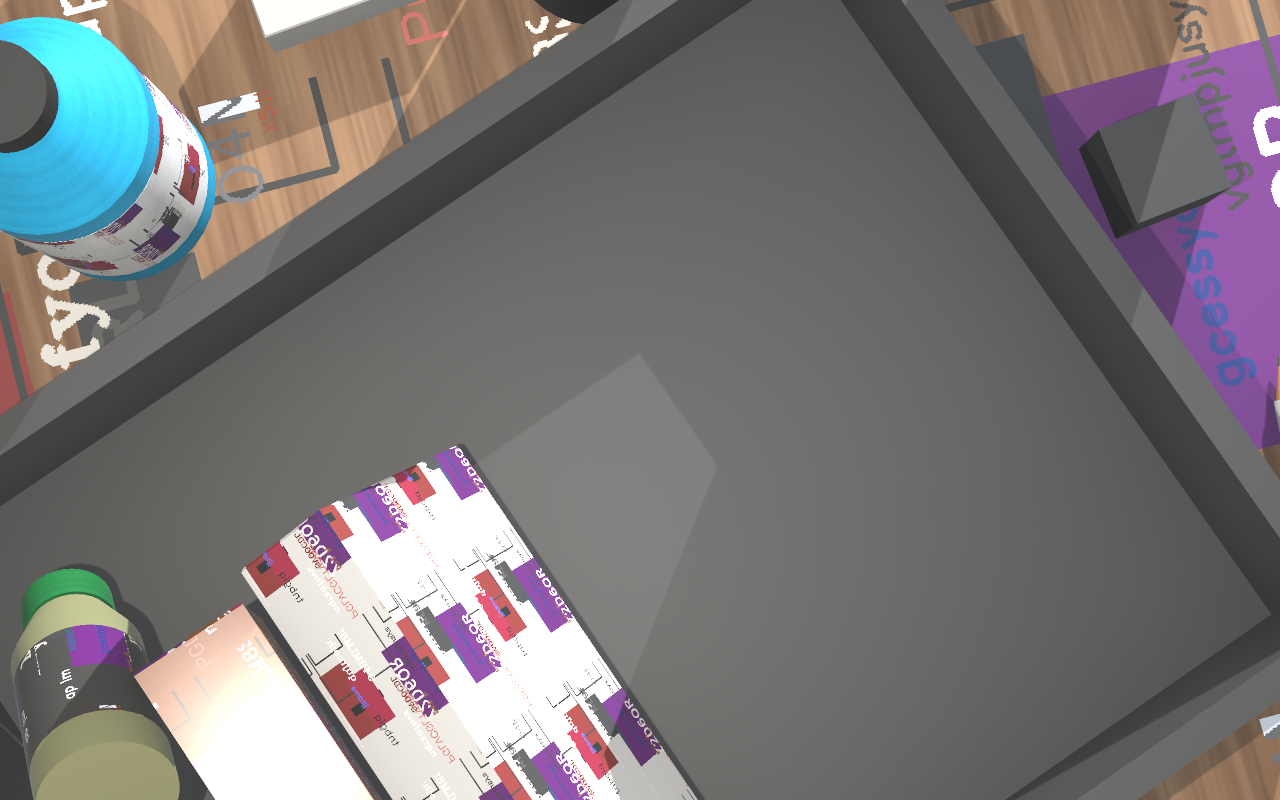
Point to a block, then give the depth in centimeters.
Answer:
(1154, 166), 75.1 centimeters

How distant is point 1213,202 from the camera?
2.573 feet

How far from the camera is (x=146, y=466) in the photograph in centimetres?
77.4

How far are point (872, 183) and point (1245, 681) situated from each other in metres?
0.214

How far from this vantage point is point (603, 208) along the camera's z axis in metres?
0.781

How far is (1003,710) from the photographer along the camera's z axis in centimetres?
76.7

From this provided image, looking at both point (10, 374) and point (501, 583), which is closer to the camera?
point (501, 583)

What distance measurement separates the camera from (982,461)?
77.4 centimetres

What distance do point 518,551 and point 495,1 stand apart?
0.197m

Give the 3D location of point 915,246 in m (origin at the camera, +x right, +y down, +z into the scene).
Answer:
(0.096, -0.054, 0.780)

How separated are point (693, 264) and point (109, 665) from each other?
243 mm

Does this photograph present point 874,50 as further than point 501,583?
Yes

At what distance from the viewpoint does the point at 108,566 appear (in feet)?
2.530

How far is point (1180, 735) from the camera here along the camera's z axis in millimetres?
695

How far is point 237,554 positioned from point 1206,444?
0.328 metres

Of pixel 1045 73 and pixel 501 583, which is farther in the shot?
pixel 1045 73

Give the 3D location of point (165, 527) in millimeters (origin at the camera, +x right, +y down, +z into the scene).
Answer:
(-164, 44, 772)

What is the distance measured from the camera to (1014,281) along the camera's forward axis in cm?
77.9
